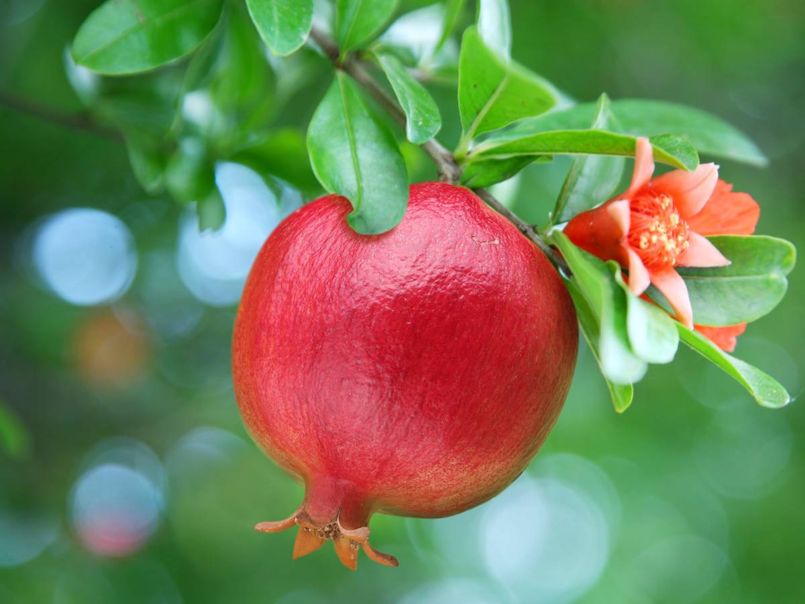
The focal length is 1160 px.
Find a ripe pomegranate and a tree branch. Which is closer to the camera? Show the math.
Ripe pomegranate: at (400, 363), depth: about 24.5 cm
Tree branch: at (431, 145), depth: about 29.4 cm
Depths: 24.5 < 29.4
Closer to the camera: ripe pomegranate
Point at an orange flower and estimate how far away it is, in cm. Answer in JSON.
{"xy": [665, 229], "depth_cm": 25.0}
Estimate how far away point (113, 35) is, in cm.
29.8
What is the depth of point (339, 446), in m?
0.250
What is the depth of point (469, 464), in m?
0.253
